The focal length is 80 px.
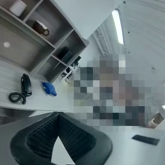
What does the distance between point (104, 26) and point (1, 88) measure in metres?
3.73

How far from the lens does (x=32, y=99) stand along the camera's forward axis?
470mm

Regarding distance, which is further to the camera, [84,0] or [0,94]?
[84,0]

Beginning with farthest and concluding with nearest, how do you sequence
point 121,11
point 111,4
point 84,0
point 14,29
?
point 121,11, point 111,4, point 84,0, point 14,29

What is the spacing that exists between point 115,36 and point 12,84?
366.0 cm

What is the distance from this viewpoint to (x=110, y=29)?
289.8cm

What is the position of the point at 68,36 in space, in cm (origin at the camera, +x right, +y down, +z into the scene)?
(-11.6, -44.1, 71.9)

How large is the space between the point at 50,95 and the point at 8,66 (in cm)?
43.7

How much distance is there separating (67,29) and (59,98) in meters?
0.64

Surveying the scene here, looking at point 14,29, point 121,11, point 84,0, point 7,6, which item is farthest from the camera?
point 121,11

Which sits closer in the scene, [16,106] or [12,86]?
[16,106]

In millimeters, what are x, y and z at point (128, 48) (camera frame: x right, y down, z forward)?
(1885, -1281, 3131)

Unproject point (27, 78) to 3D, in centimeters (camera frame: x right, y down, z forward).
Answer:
(-36.6, -1.6, 47.4)

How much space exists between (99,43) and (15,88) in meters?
4.52

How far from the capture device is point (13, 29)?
1.250 ft

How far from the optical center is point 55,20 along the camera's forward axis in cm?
53.6

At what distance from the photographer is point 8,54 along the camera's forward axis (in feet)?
1.53

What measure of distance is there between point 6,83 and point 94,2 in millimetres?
1036

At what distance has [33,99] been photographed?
480mm

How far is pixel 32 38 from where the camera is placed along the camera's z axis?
518 mm

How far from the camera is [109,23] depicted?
267.1 centimetres

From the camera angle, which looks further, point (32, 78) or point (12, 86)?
point (32, 78)

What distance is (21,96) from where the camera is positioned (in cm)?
36.3
